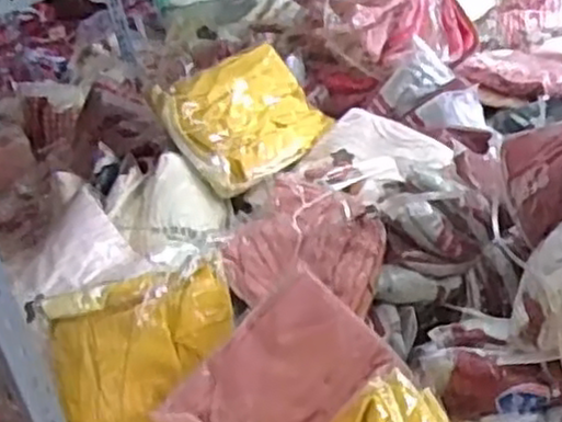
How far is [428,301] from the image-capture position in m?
1.020

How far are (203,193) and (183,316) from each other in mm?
314

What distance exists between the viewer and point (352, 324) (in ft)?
3.080

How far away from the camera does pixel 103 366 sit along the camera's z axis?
93.4cm

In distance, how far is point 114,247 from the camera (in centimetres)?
109.0

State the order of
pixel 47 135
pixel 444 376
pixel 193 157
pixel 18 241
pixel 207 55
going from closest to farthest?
pixel 444 376, pixel 193 157, pixel 18 241, pixel 207 55, pixel 47 135

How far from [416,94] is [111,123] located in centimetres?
61.4

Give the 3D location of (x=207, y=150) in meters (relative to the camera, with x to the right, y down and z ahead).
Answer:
(-0.111, -0.091, 1.256)

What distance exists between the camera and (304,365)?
928 millimetres

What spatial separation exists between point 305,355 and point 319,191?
297 millimetres

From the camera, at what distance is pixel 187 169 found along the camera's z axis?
1.243 meters

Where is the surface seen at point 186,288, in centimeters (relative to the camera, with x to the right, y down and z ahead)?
(-10.9, 9.1, 95.1)

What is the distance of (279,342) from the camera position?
0.918 meters

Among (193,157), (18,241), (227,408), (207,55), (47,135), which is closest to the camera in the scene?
(227,408)

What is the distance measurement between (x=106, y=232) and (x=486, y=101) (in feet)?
3.275

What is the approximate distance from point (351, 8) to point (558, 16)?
101.3cm

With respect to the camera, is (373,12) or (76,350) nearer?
(76,350)

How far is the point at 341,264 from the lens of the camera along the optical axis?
1012 millimetres

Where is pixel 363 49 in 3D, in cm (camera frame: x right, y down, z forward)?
(14.6, -28.3, 143.0)

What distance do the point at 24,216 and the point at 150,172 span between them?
37.7 centimetres

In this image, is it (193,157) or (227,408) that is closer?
(227,408)

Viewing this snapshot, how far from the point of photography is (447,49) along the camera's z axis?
1418 mm
